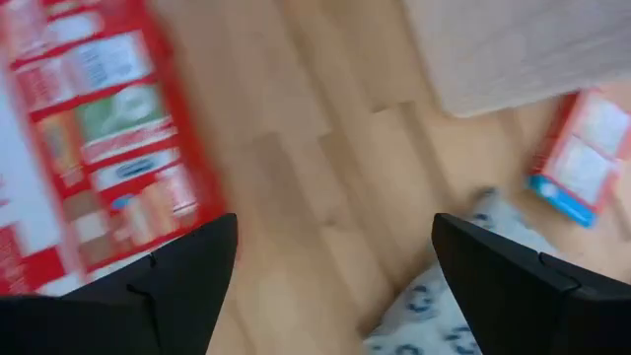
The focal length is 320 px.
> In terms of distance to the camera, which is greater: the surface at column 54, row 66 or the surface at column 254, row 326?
surface at column 254, row 326
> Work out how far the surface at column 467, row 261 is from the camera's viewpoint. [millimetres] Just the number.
88
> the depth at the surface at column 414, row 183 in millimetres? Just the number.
302
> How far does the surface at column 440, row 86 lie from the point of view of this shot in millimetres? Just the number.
294
